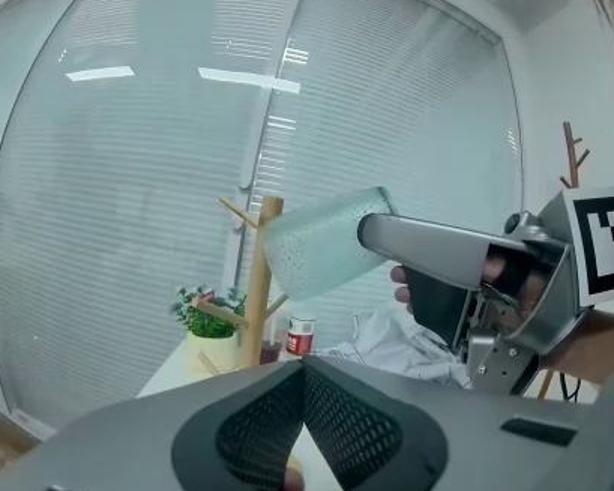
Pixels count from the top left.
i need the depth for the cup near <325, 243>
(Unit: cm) The depth is 15.4 centimeters.
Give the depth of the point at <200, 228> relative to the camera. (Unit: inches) Roughly 22.2 inches from the viewpoint.
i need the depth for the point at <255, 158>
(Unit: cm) Looks like 57.5 centimeters.
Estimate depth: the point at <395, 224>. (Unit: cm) Roughly 12.9 centimeters.
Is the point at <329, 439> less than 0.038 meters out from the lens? No
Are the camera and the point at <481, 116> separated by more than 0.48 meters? Yes
